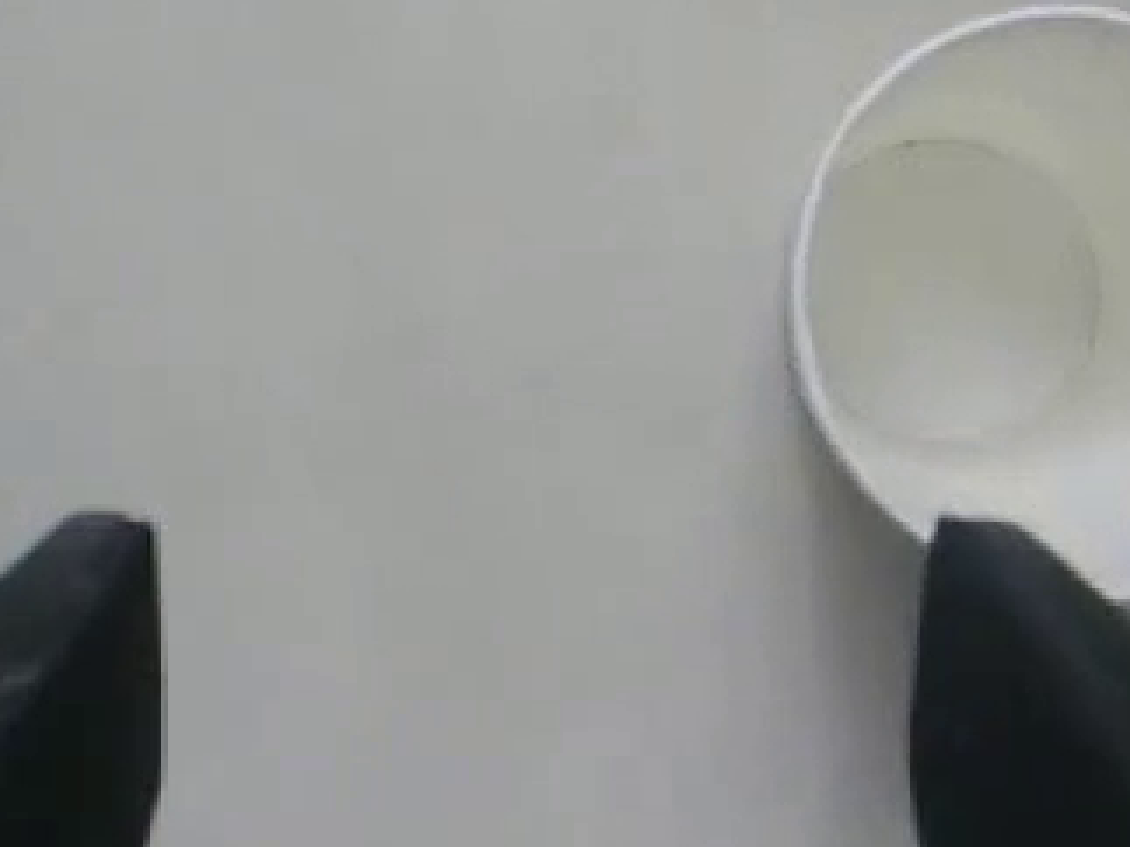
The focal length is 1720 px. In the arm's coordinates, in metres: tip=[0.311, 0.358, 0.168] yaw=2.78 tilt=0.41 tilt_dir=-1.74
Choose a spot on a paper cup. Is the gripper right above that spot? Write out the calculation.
Paper cup: pixel (1075, 306)
Spot straight below the gripper: (617, 408)
Error right in the image ≈ 0.080 m
Error up in the image ≈ 0.020 m
Image right, in the arm's axes = (cos(yaw), sin(yaw)) = (cos(2.78), sin(2.78)) = (-0.935, 0.354)
Image up, in the arm's axes = (-sin(yaw), cos(yaw)) = (-0.354, -0.935)
Move = error right × image right + error up × image up = 0.080 × (-0.935, 0.354) + 0.020 × (-0.354, -0.935) = (-0.082, 0.010) m
New position = tip + move = (0.311, 0.358) + (-0.082, 0.010) = (0.229, 0.368) m
Distance to move = √((-0.082)² + 0.010²) = 0.083 m
Lined up (within 0.02 m)? 0.083 ≥ 0.02, so no
